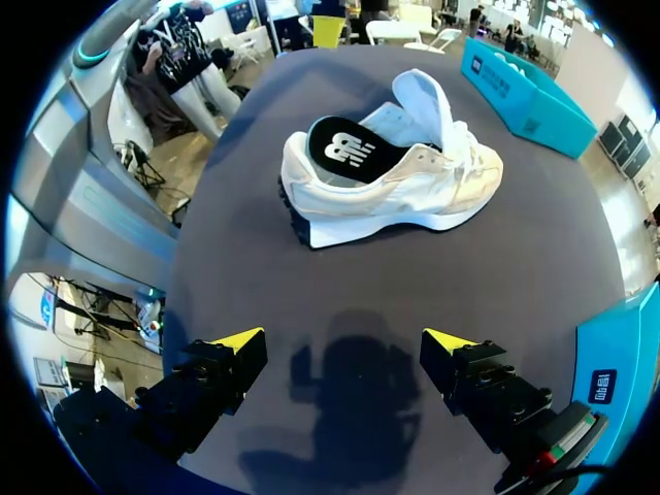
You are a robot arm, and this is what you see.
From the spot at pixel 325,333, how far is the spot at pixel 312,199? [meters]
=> The spot at pixel 325,333 and the spot at pixel 312,199 are 0.137 meters apart.
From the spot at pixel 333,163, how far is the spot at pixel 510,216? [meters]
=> The spot at pixel 333,163 and the spot at pixel 510,216 are 0.266 meters apart.
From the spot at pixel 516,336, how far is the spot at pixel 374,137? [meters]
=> The spot at pixel 516,336 and the spot at pixel 374,137 are 0.291 meters apart.
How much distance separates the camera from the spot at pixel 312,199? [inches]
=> Measured from the camera, the spot at pixel 312,199 is 7.3 inches away.
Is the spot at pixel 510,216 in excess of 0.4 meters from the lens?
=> no
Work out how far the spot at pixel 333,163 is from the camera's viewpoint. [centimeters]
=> Relative to the camera, the spot at pixel 333,163 sits at a depth of 19.4 centimeters.
